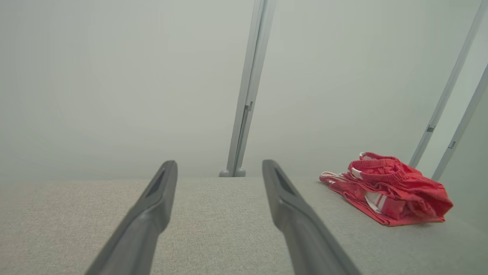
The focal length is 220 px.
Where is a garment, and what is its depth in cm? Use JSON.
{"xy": [386, 190], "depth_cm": 40.6}
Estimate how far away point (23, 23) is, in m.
0.49
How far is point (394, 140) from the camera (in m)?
1.04
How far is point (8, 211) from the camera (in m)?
0.30
